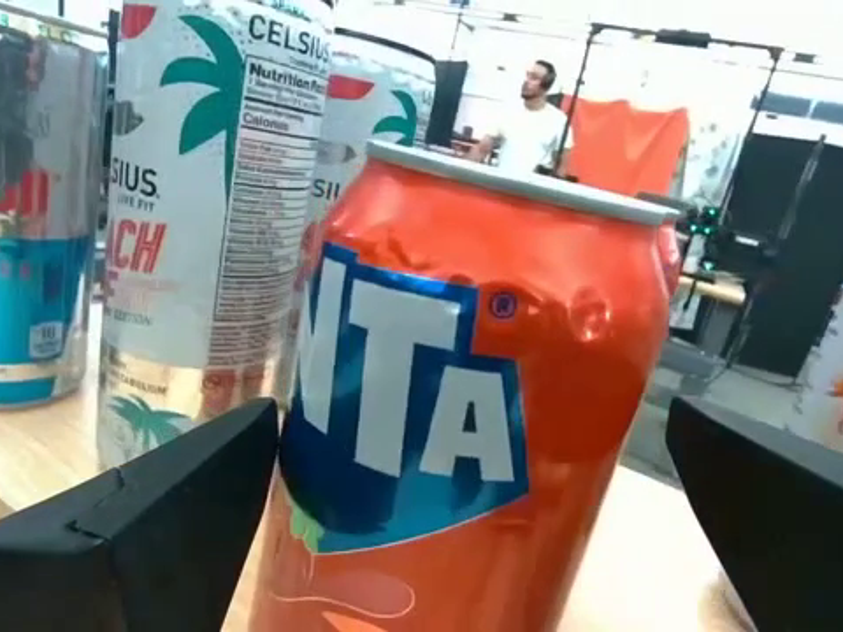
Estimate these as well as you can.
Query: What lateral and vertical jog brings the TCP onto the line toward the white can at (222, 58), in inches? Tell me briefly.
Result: 2.4 in left and 2.7 in up to line up with the white can at (222, 58).
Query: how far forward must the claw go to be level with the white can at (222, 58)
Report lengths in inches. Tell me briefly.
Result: 2.3 in ahead.
